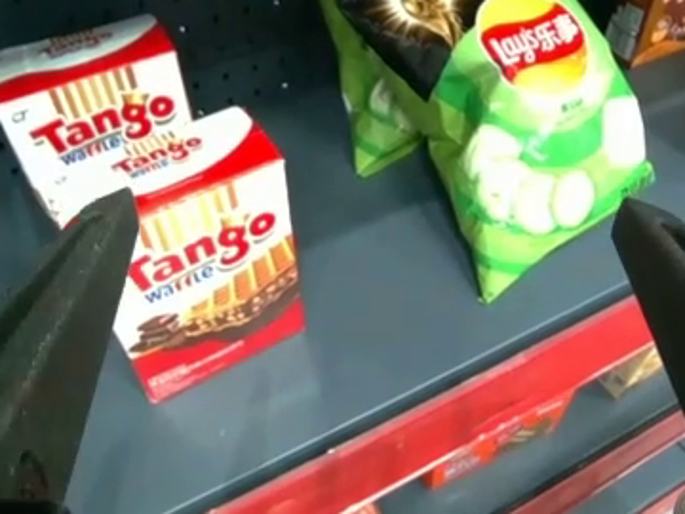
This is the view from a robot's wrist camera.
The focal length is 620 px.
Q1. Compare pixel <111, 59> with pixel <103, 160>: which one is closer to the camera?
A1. pixel <103, 160>

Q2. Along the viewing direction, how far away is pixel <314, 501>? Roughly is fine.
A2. 34 centimetres

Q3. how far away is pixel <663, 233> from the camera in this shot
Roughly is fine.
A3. 11 centimetres

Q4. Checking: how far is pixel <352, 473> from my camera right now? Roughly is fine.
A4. 34 centimetres

